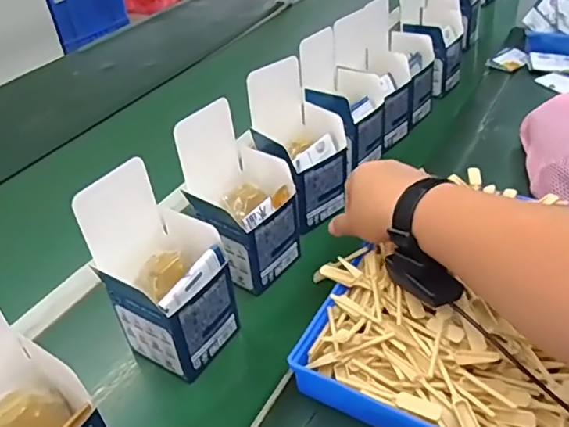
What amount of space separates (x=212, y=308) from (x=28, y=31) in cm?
212.2

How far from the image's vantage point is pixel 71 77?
3.552ft

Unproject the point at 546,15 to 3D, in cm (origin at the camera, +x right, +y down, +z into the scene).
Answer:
(48.5, -36.6, 98.0)

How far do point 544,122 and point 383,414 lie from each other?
0.486 metres

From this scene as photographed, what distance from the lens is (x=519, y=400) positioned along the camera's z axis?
41.6 cm

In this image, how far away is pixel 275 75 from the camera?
62.6 cm

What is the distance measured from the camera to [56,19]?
2.253m

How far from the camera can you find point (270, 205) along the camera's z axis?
55.1 centimetres

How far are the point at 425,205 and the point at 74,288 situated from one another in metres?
0.407

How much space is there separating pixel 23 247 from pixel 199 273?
1.458 ft

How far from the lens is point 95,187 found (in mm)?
447

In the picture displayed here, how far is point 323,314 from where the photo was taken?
0.495m

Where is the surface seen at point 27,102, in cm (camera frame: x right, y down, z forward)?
(-47.1, -20.3, 97.3)

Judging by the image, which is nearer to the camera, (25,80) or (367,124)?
(367,124)

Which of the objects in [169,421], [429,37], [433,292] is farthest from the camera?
[429,37]

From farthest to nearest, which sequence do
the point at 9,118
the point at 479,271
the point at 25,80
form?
the point at 25,80 > the point at 9,118 > the point at 479,271

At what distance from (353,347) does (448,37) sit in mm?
649

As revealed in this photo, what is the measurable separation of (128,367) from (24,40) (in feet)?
6.834

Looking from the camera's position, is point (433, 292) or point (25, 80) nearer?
point (433, 292)

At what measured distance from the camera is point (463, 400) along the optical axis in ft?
1.350

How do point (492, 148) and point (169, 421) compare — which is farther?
point (492, 148)

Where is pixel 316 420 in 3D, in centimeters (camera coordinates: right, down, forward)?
(2.7, 17.5, 44.9)

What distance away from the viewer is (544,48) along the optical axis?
96.7 cm
